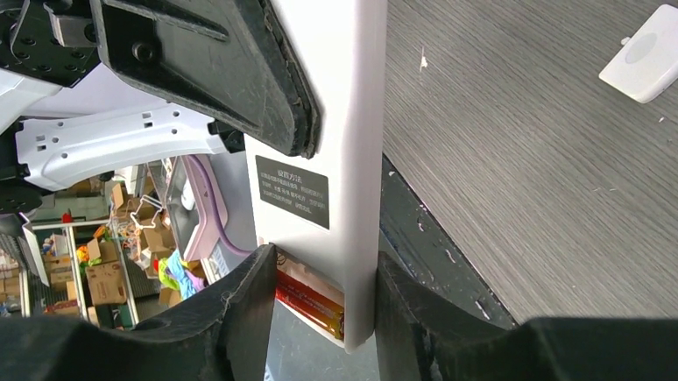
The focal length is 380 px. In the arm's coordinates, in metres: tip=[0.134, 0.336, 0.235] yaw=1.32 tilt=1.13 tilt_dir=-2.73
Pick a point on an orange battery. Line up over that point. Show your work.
Orange battery: at (297, 295)
Spot straight below the gripper: (559, 220)
Offset right in the image ≈ 0.006 m, ignoring height (the point only appears left of the landing spot because of the viewpoint)
Offset up in the image ≈ -0.013 m
Image right, in the arm's axes = (cos(yaw), sin(yaw)) = (cos(1.32), sin(1.32)) = (0.248, 0.969)
Image up, in the arm's axes = (-sin(yaw), cos(yaw)) = (-0.969, 0.248)
Move = offset right * image right + offset up * image up = 0.006 * (0.248, 0.969) + (-0.013) * (-0.969, 0.248) = (0.014, 0.003) m
Target = tip + move = (0.134, 0.336) + (0.014, 0.003) = (0.148, 0.339) m
Distance to move = sqrt(0.014^2 + 0.003^2) = 0.014 m
Lined up before the move (within 0.02 m)? 0.014 < 0.02, so yes
